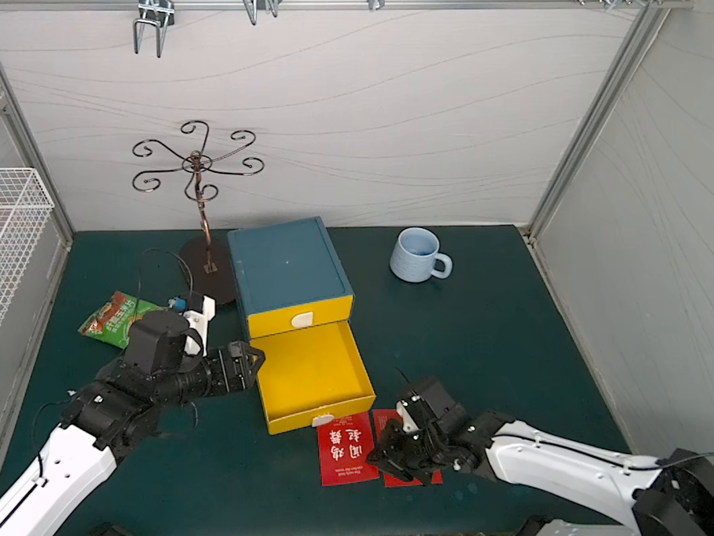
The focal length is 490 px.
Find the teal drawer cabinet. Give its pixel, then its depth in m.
(292, 264), 0.879 m
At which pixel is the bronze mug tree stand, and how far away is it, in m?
(200, 259), 1.081 m
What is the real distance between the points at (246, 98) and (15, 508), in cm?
80.1
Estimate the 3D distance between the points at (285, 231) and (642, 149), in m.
0.683
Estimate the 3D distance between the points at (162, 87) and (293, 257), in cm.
43.5
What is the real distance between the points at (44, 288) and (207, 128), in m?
0.572
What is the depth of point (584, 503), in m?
0.524
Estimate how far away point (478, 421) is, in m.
0.661
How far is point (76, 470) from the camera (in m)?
0.479
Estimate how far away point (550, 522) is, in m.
0.664
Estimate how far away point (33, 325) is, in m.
1.113
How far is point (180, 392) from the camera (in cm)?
61.7
